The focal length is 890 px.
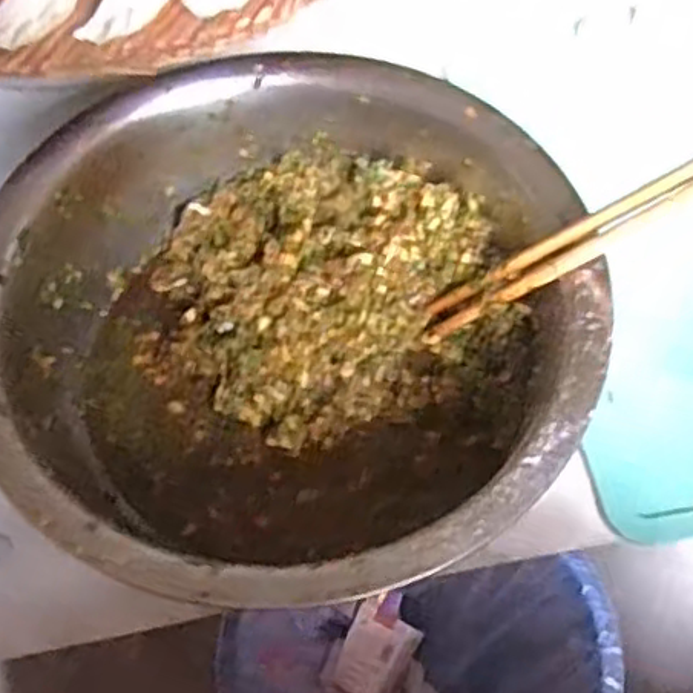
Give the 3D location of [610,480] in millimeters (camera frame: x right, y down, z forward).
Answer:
(128, 65, 428)

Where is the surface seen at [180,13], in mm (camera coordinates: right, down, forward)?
(-73, -146, 395)

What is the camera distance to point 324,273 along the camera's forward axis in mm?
425

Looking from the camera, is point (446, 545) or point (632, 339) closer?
point (446, 545)

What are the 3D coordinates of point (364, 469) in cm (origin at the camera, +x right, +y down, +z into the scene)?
(0.8, 5.9, 42.0)

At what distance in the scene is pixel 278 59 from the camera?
44.0 centimetres

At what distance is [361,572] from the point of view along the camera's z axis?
312mm

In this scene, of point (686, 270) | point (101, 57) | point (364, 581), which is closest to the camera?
point (364, 581)

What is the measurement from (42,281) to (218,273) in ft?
0.286

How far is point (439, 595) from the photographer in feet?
2.522

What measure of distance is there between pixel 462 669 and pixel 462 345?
0.433 metres

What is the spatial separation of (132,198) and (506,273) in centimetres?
19.8

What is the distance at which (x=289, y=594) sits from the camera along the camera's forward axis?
0.308 m

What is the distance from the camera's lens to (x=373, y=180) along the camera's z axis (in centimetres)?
46.2

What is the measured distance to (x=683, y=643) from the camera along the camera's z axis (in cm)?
92.5

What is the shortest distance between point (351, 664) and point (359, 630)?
0.031 meters

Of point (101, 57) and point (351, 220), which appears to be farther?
point (351, 220)

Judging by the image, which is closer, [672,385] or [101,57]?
[101,57]

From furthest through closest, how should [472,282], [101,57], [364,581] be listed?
1. [472,282]
2. [101,57]
3. [364,581]

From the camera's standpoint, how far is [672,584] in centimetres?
95.1

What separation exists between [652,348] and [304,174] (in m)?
0.201

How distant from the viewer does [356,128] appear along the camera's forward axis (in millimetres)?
494
